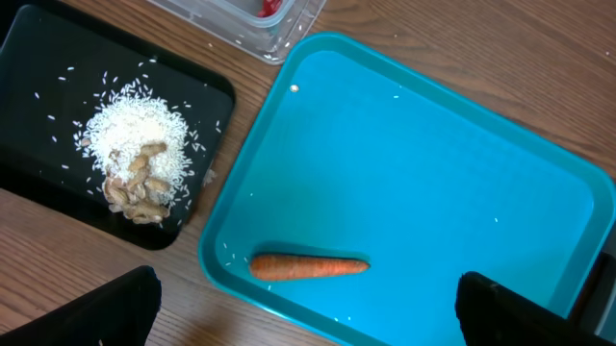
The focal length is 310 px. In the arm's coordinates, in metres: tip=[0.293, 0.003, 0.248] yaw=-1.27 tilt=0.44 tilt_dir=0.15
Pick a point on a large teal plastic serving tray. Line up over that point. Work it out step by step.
Large teal plastic serving tray: at (386, 176)
Going straight down, the gripper lands at: (292, 200)
Gap right in the picture ≈ 0.105 m
Gap up in the picture ≈ 0.028 m
Picture right, in the arm's axes = (cos(yaw), sin(yaw)) = (cos(-1.27), sin(-1.27)) = (0.296, -0.955)
Picture up, in the arm's axes = (-sin(yaw), cos(yaw)) = (0.955, 0.296)
Move = gap right × picture right + gap up × picture up = 0.105 × (0.296, -0.955) + 0.028 × (0.955, 0.296) = (0.058, -0.092) m
Target = tip + move = (0.293, 0.003) + (0.058, -0.092) = (0.351, -0.089) m
Distance to move = √(0.058² + (-0.092)²) = 0.109 m
Lined up to begin with (within 0.02 m)? 0.109 ≥ 0.02, so no
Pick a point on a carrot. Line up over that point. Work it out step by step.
Carrot: at (272, 267)
Going straight down, the gripper lands at: (292, 200)
Gap right in the picture ≈ -0.020 m
Gap up in the picture ≈ -0.068 m
Picture right, in the arm's axes = (cos(yaw), sin(yaw)) = (cos(-1.27), sin(-1.27)) = (0.296, -0.955)
Picture up, in the arm's axes = (-sin(yaw), cos(yaw)) = (0.955, 0.296)
Move = gap right × picture right + gap up × picture up = -0.020 × (0.296, -0.955) + (-0.068) × (0.955, 0.296) = (-0.071, -0.001) m
Target = tip + move = (0.293, 0.003) + (-0.071, -0.001) = (0.222, 0.002) m
Distance to move = √((-0.071)² + (-0.001)²) = 0.071 m
Lined up to begin with (within 0.02 m)? 0.071 ≥ 0.02, so no
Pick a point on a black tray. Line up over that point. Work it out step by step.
Black tray: at (56, 38)
Going straight down, the gripper lands at: (292, 200)
Gap right in the picture ≈ -0.251 m
Gap up in the picture ≈ 0.172 m
Picture right, in the arm's axes = (cos(yaw), sin(yaw)) = (cos(-1.27), sin(-1.27)) = (0.296, -0.955)
Picture up, in the arm's axes = (-sin(yaw), cos(yaw)) = (0.955, 0.296)
Move = gap right × picture right + gap up × picture up = -0.251 × (0.296, -0.955) + 0.172 × (0.955, 0.296) = (0.090, 0.291) m
Target = tip + move = (0.293, 0.003) + (0.090, 0.291) = (0.383, 0.294) m
Distance to move = √(0.090² + 0.291²) = 0.305 m
Lined up to begin with (within 0.02 m)? 0.305 ≥ 0.02, so no
